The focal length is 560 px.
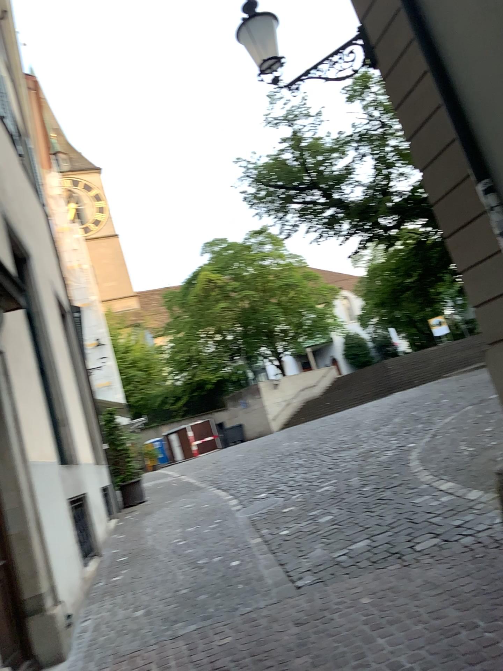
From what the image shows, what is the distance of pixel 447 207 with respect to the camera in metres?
4.59

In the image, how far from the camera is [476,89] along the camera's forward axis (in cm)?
385

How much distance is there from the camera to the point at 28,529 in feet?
14.4

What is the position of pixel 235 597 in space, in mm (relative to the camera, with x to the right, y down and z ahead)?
(-131, 2070, 4383)

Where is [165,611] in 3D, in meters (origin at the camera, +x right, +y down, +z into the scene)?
(-0.70, 2.21, 4.45)

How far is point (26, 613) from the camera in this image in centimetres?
420

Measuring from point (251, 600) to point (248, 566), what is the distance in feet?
2.18

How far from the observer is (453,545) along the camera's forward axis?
425cm

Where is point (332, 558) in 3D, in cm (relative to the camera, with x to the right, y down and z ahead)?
(67, 188, 467)

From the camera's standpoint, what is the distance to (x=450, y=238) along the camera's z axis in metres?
4.70

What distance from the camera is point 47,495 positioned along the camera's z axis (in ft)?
15.5

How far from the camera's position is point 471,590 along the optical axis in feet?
11.3

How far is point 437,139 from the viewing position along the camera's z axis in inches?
177

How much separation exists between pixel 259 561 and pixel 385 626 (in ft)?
6.18
